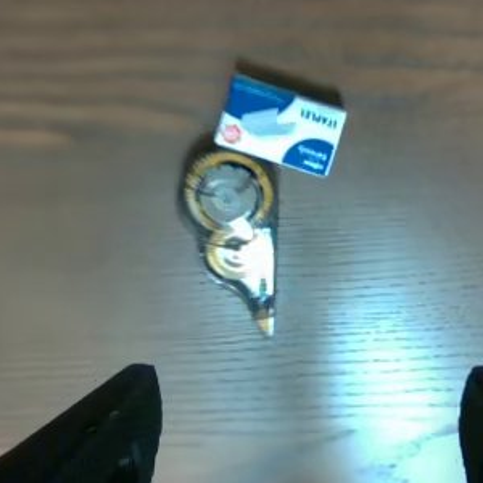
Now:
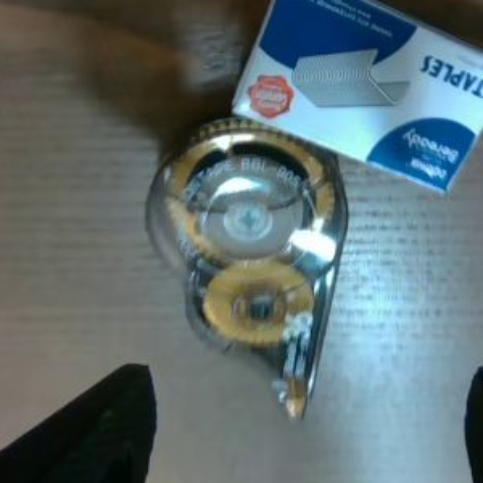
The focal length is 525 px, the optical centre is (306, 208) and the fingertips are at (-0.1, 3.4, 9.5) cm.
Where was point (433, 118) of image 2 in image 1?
[310, 138]
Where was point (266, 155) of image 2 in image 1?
[233, 164]
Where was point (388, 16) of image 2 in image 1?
[281, 93]
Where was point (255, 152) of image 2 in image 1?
[228, 163]
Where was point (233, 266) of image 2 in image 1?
[221, 226]
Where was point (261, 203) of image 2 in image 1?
[232, 190]
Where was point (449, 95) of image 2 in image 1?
[316, 127]
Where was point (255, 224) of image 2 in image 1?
[230, 201]
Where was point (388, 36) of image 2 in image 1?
[282, 101]
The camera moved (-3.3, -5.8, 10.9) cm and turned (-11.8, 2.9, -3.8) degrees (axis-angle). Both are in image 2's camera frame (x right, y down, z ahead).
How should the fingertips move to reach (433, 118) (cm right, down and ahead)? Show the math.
Match in image 1: (310, 138)
Lens distortion: small
Corrected for the turn = (310, 138) rotated by (11.8, -2.9, 3.8) degrees = (291, 23)
Disparity in x = 291 - 433 = -142 px
Pixels from centre = 291 - 306 = -15 px
Depth = (focal length · move right - pixels from centre · move ahead) / disparity = (525 · (-3.3) - (-15) · 10.9) / (-142) = (-1732.5 - (-163.5)) / (-142) = -1569 / (-142) = 11.0 cm
Right of the camera = (x - centre x) · depth / focal length = (433 - 306) · 11.0 / 525 = 2.7 cm
Down from the camera = (y - centre y) · depth / focal length = (118 - 208) · 11.0 / 525 = -1.9 cm
Offset = (right, down, depth) - fingertips = (2.7, -1.9, 11.0) - (-0.1, 3.4, 9.5) = (2.8, -5.3, 1.5) cm
Is that point where the fingertips would close? no
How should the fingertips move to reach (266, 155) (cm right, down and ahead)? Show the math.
Match in image 1: (233, 164)
Lens distortion: small
Corrected for the turn = (233, 164) rotated by (11.8, -2.9, 3.8) degrees = (209, 45)
Disparity in y = 45 - 155 = -110 px
Pixels from centre = 45 - 208 = -163 px
Depth = (focal length · move down - pixels from centre · move ahead) / disparity = (525 · (-5.8) - (-163) · 10.9) / (-110) = (-3045 - (-1776.7)) / (-110) = -1268.3 / (-110) = 11.5 cm
Right of the camera = (x - centre x) · depth / focal length = (266 - 306) · 11.5 / 525 = -0.9 cm
Down from the camera = (y - centre y) · depth / focal length = (155 - 208) · 11.5 / 525 = -1.2 cm
Offset = (right, down, depth) - fingertips = (-0.9, -1.2, 11.5) - (-0.1, 3.4, 9.5) = (-0.8, -4.6, 2.0) cm
Is that point where the fingertips would close? no
